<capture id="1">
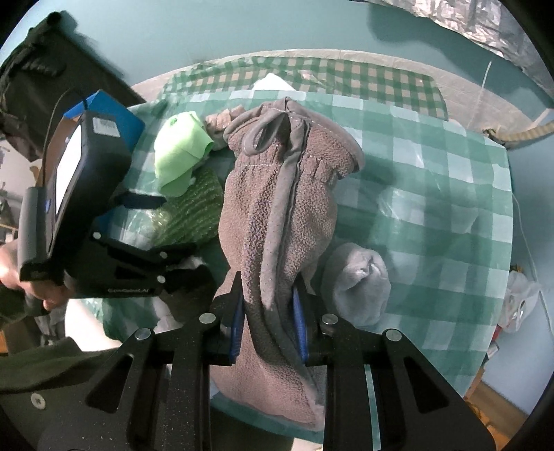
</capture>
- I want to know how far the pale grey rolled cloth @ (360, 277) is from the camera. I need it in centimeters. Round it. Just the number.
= 14
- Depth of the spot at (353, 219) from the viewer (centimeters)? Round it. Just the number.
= 18
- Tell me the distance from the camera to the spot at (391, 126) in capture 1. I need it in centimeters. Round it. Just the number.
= 19
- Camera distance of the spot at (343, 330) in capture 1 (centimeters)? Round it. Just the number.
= 7
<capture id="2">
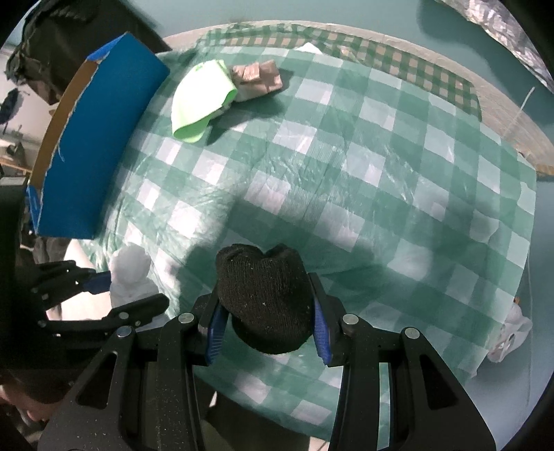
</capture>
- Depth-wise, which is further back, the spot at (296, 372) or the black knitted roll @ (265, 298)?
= spot at (296, 372)
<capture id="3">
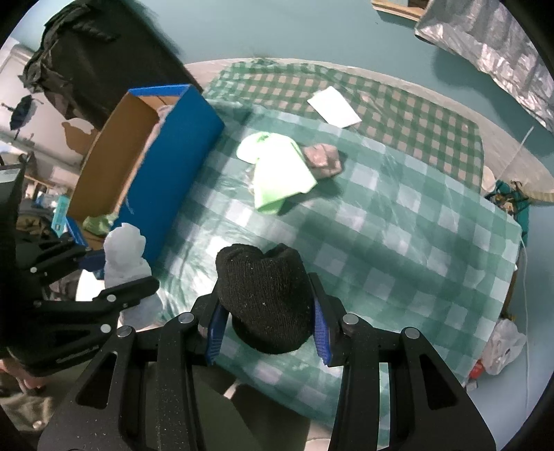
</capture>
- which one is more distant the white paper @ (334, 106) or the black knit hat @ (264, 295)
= white paper
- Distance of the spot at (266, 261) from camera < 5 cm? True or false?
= false
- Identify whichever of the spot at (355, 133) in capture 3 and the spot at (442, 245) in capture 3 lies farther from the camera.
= spot at (355, 133) in capture 3
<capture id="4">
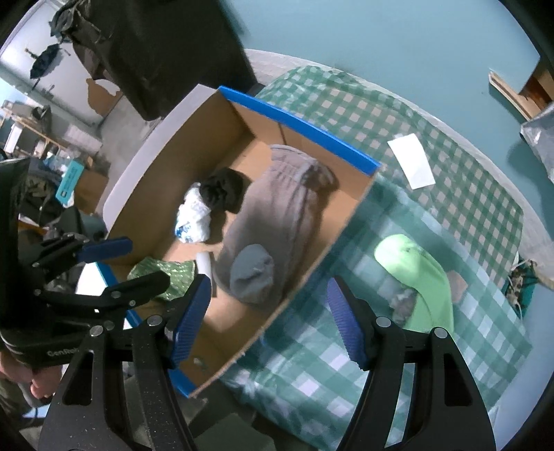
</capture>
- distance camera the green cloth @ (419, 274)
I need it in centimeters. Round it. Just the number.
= 20
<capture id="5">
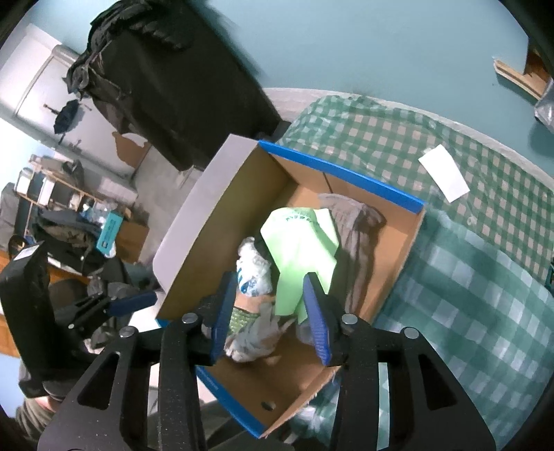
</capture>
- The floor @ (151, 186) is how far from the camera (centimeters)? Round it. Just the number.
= 197
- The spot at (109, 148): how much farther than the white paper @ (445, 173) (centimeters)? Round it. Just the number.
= 145
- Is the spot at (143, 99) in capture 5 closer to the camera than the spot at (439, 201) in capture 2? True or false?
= false
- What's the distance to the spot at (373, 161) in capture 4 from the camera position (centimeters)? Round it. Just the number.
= 17
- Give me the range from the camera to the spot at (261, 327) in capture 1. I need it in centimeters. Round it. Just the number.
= 9
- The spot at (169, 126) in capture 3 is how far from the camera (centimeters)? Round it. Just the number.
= 24
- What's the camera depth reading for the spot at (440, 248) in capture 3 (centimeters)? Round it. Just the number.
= 21
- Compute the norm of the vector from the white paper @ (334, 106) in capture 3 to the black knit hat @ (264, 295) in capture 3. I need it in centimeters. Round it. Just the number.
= 74
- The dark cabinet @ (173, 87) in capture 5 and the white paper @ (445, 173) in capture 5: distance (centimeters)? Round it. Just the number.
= 100
